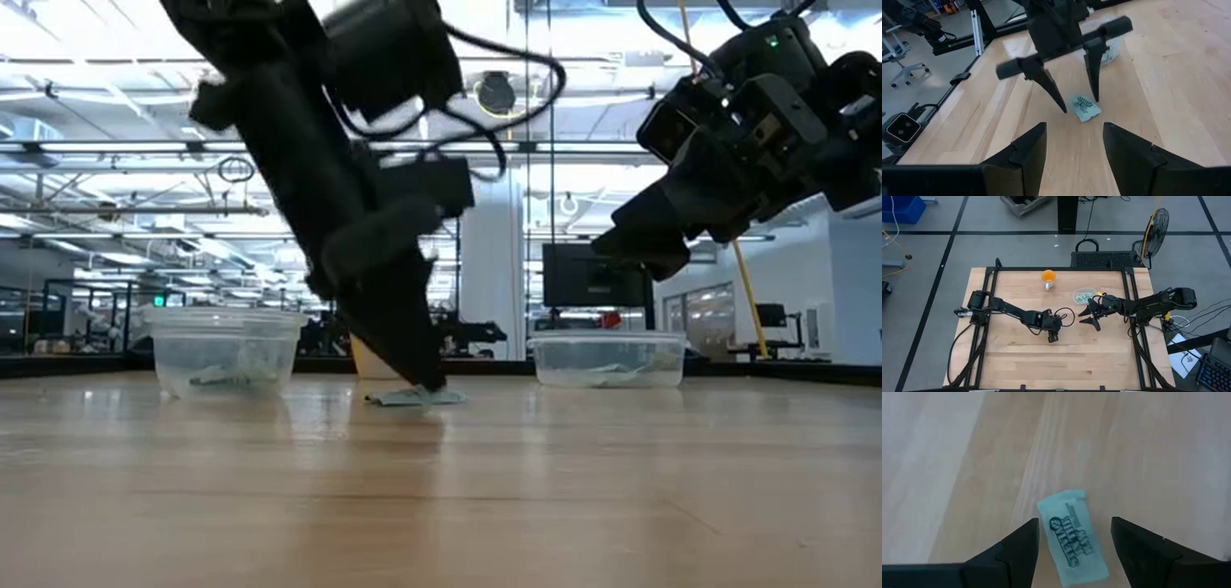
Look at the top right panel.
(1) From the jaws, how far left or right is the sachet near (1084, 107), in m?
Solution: 0.032 m right
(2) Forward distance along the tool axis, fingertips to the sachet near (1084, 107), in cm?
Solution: 15.4 cm
